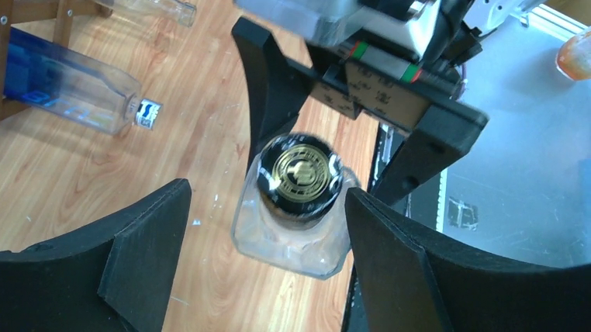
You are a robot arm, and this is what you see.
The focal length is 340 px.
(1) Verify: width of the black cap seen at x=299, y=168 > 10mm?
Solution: Yes
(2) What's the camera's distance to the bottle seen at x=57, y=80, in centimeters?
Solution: Roughly 35.5cm
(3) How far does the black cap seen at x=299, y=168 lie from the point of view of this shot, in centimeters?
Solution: Roughly 10.7cm
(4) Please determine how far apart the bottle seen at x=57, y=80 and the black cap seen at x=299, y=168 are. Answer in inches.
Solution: Roughly 13.8in
